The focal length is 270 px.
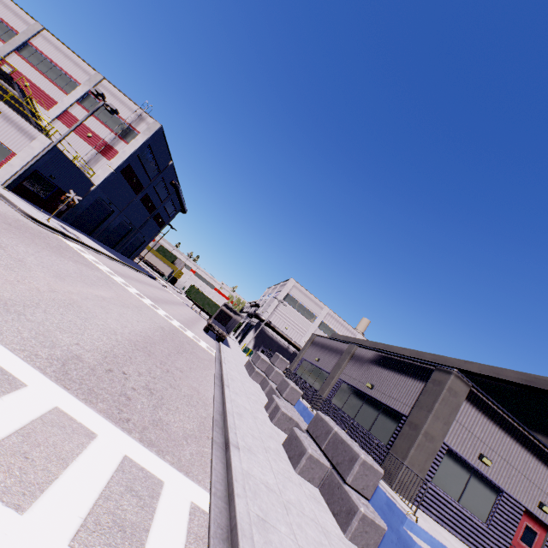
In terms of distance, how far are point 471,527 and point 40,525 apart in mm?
14395

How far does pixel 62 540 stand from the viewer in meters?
2.89

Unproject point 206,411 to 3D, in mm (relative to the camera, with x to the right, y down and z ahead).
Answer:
(-2265, 4632, 9234)

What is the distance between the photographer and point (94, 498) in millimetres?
3568

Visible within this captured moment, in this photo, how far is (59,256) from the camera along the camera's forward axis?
14414 mm

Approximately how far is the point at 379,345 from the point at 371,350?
14535 millimetres

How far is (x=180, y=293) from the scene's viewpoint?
76.8 m

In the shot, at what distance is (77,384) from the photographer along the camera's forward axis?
5504mm

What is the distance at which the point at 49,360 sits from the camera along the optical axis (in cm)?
556

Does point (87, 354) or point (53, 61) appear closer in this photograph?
point (87, 354)

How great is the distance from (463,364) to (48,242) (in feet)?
92.6

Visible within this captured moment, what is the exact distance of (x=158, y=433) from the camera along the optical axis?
5988 millimetres

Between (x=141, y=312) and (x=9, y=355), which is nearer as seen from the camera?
(x=9, y=355)

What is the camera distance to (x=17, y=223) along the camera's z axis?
1434 centimetres

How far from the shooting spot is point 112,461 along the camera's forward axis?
436 centimetres

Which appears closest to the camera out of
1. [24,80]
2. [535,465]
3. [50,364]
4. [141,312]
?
[50,364]

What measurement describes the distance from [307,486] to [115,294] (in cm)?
1339

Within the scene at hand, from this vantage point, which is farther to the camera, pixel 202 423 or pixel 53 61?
pixel 53 61

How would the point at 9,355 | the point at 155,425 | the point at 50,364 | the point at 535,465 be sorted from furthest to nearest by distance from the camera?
the point at 535,465
the point at 155,425
the point at 50,364
the point at 9,355

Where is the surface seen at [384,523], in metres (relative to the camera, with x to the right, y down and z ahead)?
(3.05, 6.87, 7.54)

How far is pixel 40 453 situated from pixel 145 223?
4708cm

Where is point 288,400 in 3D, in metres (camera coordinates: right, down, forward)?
(0.91, 7.68, 16.67)

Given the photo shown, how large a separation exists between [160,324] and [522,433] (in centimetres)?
1879
